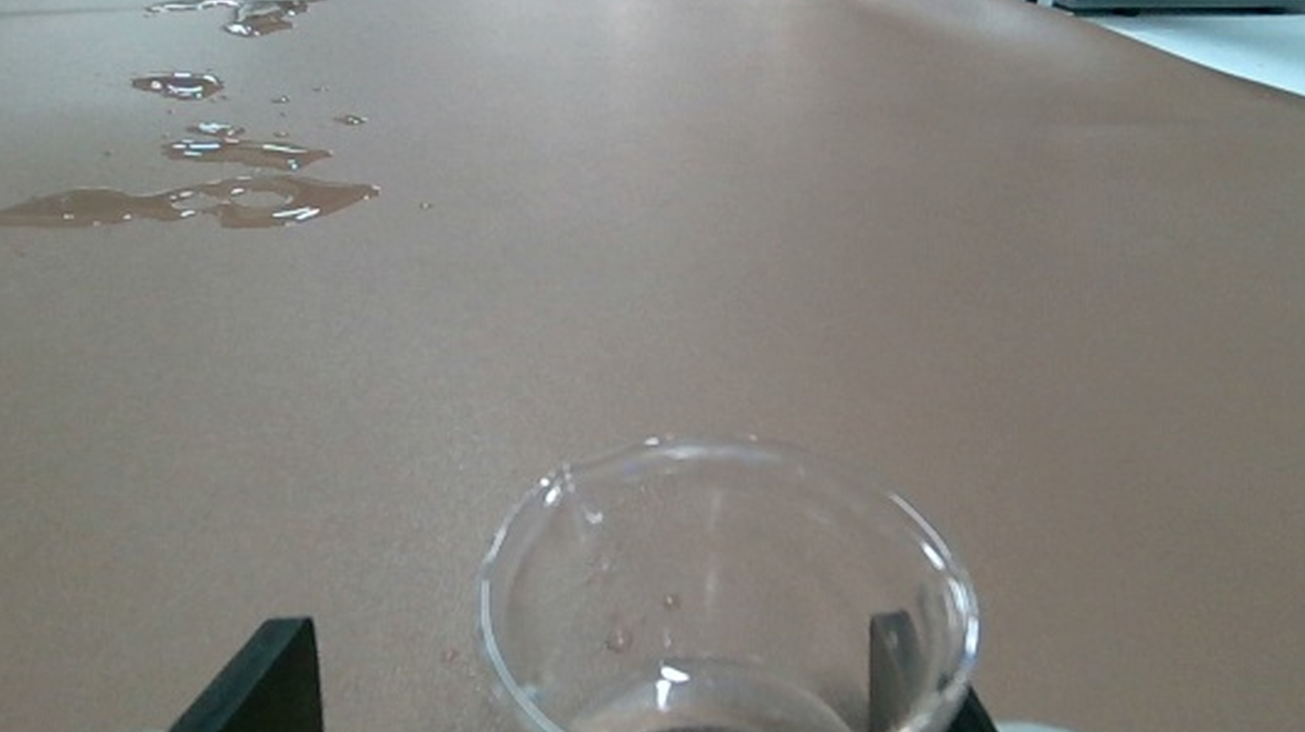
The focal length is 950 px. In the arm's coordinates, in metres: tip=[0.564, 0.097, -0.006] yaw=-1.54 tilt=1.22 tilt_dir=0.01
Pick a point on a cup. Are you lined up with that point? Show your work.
Cup: at (726, 659)
Going straight down, the gripper lands at: (605, 665)
Gap right in the image ≈ 0.021 m
Gap up in the image ≈ 0.002 m
Image right, in the arm's axes = (cos(yaw), sin(yaw)) = (cos(-1.54), sin(-1.54)) = (0.031, -1.000)
Image up, in the arm's axes = (-sin(yaw), cos(yaw)) = (1.000, 0.031)
Move = gap right · image right + gap up · image up = 0.021 · (0.031, -1.000) + 0.002 · (1.000, 0.031) = (0.003, -0.021) m
Goal = tip + move = (0.564, 0.097) + (0.003, -0.021) = (0.567, 0.076) m
Distance to move = √(0.003² + (-0.021)²) = 0.021 m
Lined up (within 0.02 m)? 0.021 ≥ 0.02, so no
